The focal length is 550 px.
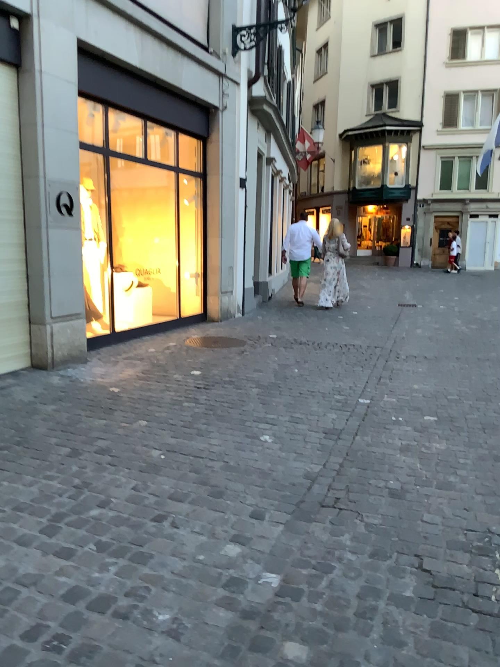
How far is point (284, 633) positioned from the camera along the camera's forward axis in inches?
75.3

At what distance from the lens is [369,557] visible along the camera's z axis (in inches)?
91.4

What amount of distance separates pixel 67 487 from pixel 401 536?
1.70m

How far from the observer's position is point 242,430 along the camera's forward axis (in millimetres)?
3881

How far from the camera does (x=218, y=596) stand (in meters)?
2.09

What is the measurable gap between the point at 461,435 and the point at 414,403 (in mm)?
718

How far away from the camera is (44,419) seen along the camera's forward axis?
3904 mm

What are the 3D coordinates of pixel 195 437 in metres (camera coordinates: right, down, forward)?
(-0.36, 0.75, 3.70)

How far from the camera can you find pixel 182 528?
100 inches

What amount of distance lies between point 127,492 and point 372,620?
4.68ft

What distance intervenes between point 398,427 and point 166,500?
1862 mm

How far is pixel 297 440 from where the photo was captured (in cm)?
371

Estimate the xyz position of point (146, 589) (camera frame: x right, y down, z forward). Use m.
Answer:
(-0.39, 1.00, 2.11)

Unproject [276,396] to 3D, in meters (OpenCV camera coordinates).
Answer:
(0.23, 0.59, 4.68)

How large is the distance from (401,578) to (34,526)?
5.30ft

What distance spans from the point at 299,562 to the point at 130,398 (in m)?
2.48

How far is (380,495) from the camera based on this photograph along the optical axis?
9.50 feet

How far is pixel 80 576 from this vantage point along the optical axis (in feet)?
7.13
